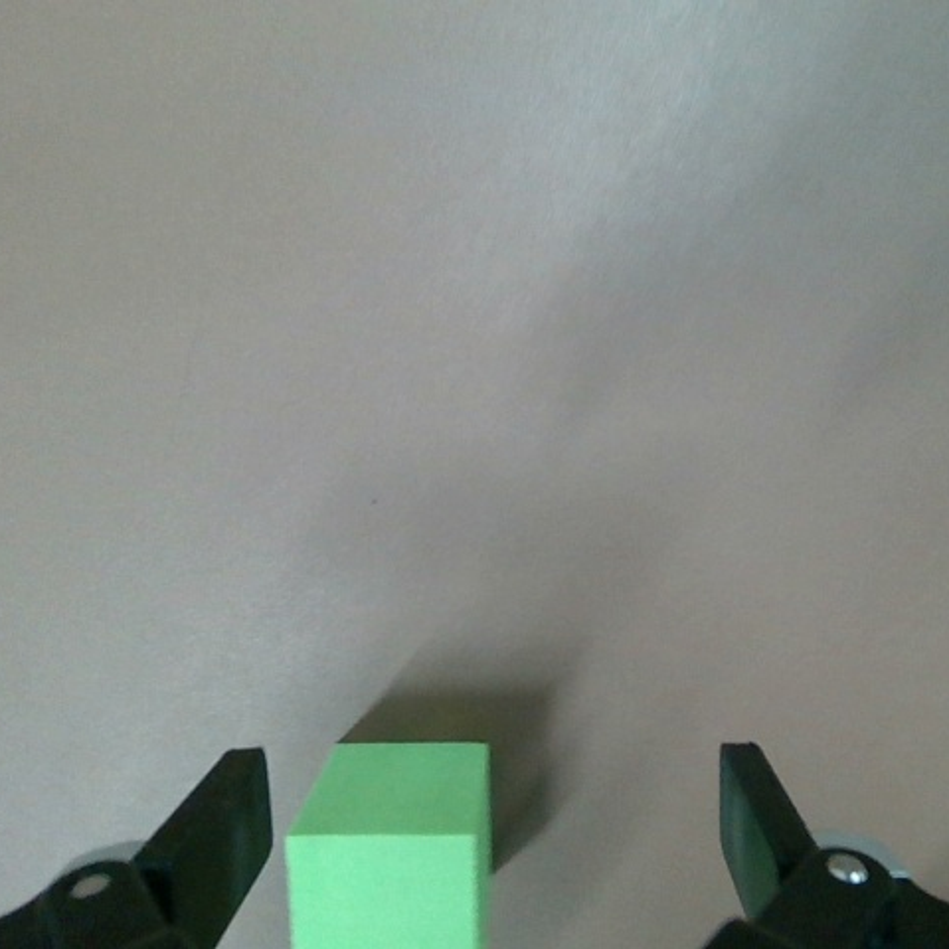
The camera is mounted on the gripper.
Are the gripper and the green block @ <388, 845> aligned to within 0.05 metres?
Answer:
nope
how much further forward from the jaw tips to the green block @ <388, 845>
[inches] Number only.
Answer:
2.6
